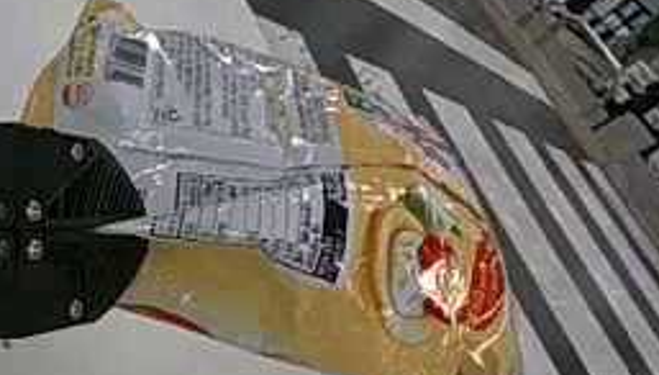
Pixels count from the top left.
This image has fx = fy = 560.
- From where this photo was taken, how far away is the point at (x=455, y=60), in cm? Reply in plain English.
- Measured from the camera, the point at (x=455, y=60) is 450.1 centimetres away.
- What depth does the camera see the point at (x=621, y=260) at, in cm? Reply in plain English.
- The estimated depth of the point at (x=621, y=260) from the camera is 429.9 centimetres.
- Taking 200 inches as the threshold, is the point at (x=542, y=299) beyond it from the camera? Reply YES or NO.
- NO
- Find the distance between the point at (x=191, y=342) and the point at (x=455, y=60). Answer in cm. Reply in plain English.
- The point at (x=191, y=342) and the point at (x=455, y=60) sit about 441.9 centimetres from each other.
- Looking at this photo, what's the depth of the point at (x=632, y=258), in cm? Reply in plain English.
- The point at (x=632, y=258) is at a depth of 453.8 centimetres.
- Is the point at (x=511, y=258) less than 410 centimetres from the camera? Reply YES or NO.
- YES
